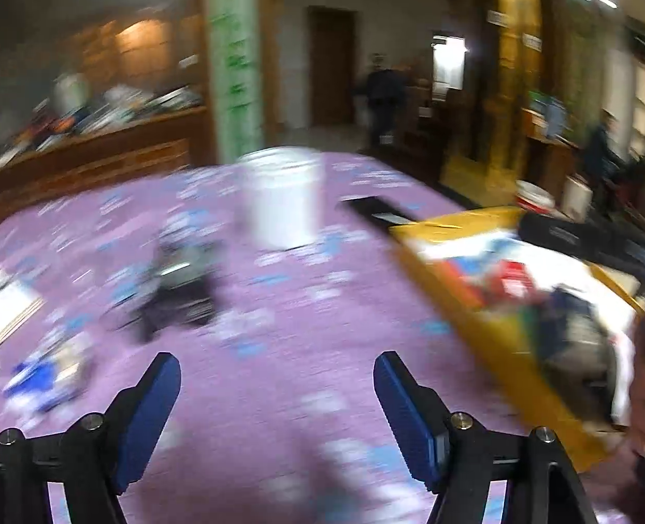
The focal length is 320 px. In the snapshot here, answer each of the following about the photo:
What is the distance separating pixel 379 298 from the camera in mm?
318

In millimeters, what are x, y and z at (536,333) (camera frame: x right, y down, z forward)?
(175, 54, 210)

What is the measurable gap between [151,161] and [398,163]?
7.888 ft

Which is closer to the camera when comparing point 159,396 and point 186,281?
point 159,396

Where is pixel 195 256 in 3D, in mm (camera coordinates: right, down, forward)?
(-113, -6, 270)

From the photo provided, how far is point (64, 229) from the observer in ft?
1.326

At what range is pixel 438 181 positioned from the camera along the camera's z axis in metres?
2.427

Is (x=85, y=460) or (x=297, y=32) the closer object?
(x=85, y=460)

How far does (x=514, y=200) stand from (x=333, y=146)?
2.281m

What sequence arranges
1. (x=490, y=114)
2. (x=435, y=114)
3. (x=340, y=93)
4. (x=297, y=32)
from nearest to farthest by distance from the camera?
(x=490, y=114) < (x=435, y=114) < (x=297, y=32) < (x=340, y=93)

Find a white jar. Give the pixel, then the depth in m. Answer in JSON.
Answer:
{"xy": [282, 202], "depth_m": 0.351}

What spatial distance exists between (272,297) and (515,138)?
2.264 metres

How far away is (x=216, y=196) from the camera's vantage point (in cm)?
50.9

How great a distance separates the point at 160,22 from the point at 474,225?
1.259m

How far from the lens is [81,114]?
84.8cm

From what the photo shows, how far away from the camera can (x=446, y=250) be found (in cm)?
38.3

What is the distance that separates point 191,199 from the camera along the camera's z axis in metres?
0.497

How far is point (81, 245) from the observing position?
370 millimetres
